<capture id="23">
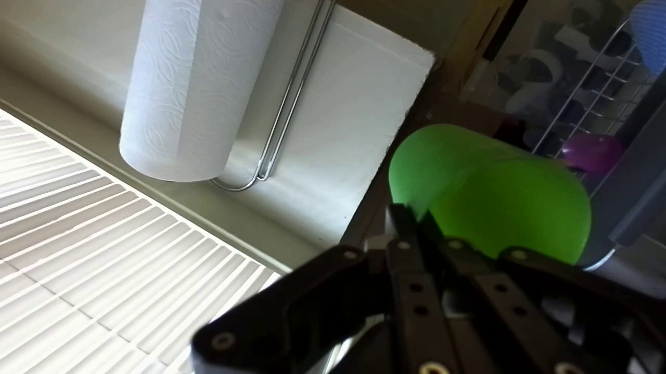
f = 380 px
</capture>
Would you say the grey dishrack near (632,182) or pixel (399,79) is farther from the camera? Pixel (399,79), it's more distant.
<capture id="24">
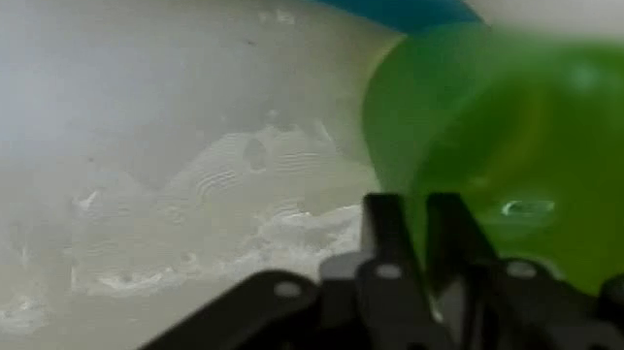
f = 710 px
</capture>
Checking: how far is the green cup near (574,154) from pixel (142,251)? ~5.4 inches
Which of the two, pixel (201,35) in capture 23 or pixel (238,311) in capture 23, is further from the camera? Farther: pixel (201,35) in capture 23
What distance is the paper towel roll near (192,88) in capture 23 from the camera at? The depth is 16.2 inches.
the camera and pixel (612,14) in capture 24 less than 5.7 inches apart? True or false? false
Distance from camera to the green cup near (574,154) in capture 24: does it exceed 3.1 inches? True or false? true
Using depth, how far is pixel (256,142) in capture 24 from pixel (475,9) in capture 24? Roughly 3.3 inches in a straight line.
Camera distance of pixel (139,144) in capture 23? Roughly 17.6 inches from the viewpoint.
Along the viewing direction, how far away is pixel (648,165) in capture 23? 12.6 inches, roughly.
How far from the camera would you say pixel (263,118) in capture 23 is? Around 21.3 inches.
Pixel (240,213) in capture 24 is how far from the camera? It's 9.4 inches away.
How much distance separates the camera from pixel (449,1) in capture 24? Somewhere near 9.0 inches.
